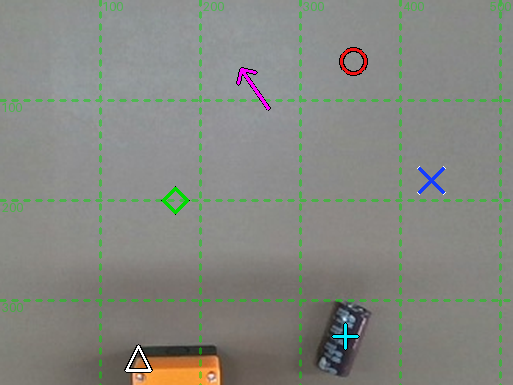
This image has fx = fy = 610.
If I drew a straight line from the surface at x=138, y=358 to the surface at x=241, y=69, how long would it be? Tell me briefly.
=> ~27.4 cm
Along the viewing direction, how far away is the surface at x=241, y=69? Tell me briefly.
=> I'd say 53.1 cm.
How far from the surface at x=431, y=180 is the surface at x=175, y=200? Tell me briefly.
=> Somewhere around 22.6 cm.
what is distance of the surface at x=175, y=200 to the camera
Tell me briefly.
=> About 53.3 cm from the camera.
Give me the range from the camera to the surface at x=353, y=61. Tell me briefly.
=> Somewhere near 54.1 cm.
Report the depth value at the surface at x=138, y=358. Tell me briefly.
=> About 53.9 cm.
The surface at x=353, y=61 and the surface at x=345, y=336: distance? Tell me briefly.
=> Just about 23.8 cm.
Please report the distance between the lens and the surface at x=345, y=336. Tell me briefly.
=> Its depth is about 53.4 cm.
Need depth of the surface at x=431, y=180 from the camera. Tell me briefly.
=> It's roughly 55.6 cm from the lens.
